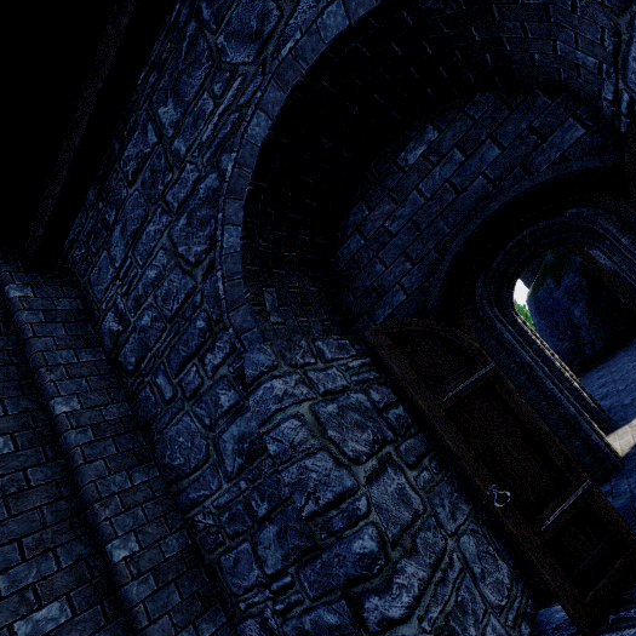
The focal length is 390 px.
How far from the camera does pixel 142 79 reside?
407 cm

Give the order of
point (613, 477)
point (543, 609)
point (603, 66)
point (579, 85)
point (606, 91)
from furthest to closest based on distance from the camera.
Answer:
point (613, 477) → point (543, 609) → point (579, 85) → point (606, 91) → point (603, 66)

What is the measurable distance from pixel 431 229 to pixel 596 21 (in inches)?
71.6

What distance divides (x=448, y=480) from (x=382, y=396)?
3.20ft

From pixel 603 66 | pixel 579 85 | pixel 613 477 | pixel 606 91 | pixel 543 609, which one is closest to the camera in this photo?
pixel 603 66

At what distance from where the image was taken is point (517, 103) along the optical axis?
3.22 metres

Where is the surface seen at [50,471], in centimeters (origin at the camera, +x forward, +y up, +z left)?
(364, -143, 246)

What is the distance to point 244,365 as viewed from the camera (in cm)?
317

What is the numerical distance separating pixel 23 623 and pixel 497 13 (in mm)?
5290

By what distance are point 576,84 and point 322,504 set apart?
11.3 ft

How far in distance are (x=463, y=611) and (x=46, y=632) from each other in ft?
10.1

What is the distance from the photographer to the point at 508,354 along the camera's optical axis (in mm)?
5127

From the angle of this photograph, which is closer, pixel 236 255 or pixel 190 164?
pixel 236 255

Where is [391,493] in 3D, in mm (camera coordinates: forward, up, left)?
(2838, -1334, -562)

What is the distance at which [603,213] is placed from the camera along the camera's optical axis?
4.58m

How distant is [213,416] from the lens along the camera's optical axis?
11.7ft

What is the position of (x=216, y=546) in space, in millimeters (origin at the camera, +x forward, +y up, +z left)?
(3588, -2157, 948)

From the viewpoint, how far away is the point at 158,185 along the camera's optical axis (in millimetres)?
3962

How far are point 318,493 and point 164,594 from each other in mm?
1945

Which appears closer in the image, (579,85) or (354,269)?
(579,85)

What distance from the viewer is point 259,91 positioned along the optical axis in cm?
304

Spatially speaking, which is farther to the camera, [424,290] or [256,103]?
[424,290]

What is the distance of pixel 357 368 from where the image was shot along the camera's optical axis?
12.4 feet
